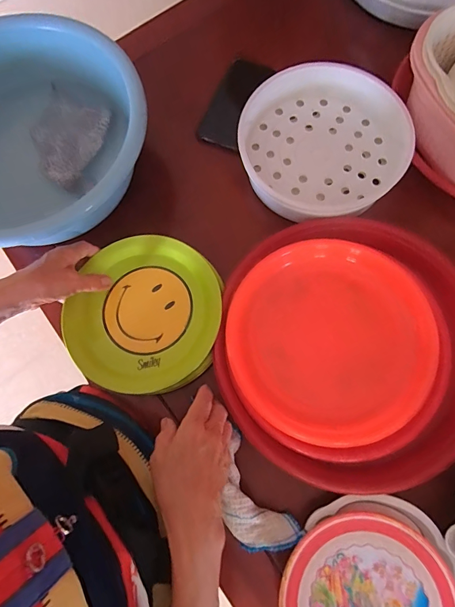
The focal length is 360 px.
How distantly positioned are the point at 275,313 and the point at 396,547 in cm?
27.6

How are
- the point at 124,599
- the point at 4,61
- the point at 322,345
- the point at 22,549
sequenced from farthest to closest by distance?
the point at 4,61, the point at 322,345, the point at 124,599, the point at 22,549

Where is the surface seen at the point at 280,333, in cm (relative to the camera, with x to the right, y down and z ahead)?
(6.6, 3.7, 44.4)

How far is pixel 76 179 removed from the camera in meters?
0.498

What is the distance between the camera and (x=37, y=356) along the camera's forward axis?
130.4 cm

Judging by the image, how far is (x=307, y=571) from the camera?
364 millimetres

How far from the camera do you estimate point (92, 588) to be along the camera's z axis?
0.866ft

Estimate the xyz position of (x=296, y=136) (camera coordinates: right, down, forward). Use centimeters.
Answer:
(10.1, -24.4, 52.4)

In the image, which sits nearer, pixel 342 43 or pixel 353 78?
pixel 353 78

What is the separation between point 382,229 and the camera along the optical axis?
0.462m

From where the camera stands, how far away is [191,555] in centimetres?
28.1

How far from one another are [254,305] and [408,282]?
7.39 inches

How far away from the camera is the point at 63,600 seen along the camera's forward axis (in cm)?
20.6

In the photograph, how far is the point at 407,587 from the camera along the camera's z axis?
36.0cm

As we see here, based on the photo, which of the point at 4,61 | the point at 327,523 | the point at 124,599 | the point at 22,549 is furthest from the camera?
the point at 4,61

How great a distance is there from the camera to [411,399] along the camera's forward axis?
0.397 meters

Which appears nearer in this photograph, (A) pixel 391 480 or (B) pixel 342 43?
(A) pixel 391 480

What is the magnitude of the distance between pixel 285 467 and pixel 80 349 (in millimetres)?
281

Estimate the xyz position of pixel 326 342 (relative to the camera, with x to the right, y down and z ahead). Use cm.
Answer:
(12.2, 4.8, 44.2)

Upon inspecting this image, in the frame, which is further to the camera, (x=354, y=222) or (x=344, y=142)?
(x=344, y=142)

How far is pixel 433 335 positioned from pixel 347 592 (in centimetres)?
28.5

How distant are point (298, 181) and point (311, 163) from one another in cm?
3.3

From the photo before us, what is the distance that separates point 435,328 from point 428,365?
4.5cm
